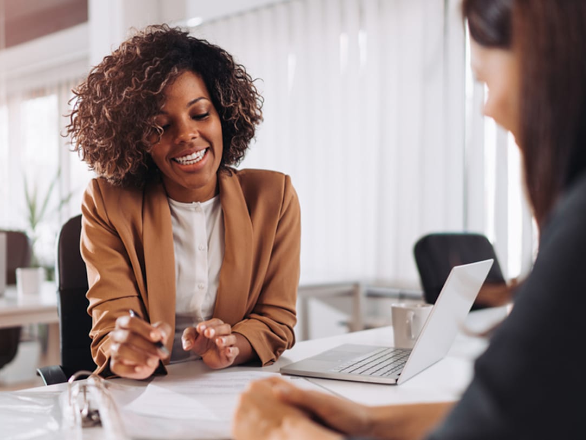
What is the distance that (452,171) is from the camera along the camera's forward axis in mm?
3156

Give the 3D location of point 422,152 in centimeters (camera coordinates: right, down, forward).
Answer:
(67, -35, 324)

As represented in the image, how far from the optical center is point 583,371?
1.49 ft

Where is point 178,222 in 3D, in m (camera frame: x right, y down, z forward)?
(-0.26, 0.01, 1.42)

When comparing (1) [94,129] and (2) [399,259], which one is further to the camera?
(2) [399,259]

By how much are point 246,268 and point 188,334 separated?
0.30 meters

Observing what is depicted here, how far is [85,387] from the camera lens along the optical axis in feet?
3.07

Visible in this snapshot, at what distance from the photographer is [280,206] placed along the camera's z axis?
1.43m

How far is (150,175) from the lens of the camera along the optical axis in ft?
4.73

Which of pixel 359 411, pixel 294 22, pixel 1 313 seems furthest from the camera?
pixel 294 22

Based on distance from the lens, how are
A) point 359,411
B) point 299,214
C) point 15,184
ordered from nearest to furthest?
point 359,411
point 299,214
point 15,184

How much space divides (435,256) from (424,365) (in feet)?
3.58

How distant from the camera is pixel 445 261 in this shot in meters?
2.22

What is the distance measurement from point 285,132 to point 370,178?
2.32 feet

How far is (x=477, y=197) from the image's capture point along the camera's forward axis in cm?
310

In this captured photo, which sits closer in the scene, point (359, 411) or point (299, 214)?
point (359, 411)

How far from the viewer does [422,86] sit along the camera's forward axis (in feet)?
10.6

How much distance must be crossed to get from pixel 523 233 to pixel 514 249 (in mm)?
95

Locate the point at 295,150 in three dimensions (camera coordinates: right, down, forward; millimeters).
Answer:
(14, -425, 3821)

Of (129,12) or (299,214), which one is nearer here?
(299,214)

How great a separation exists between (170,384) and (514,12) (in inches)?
30.4

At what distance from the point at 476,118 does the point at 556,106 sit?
2677 millimetres

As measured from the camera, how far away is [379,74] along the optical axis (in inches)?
134
